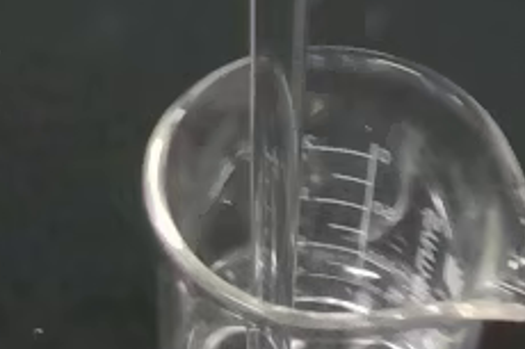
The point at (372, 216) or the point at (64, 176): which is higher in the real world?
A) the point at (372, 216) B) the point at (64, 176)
A
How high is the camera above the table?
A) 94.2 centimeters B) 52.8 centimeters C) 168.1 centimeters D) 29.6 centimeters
D
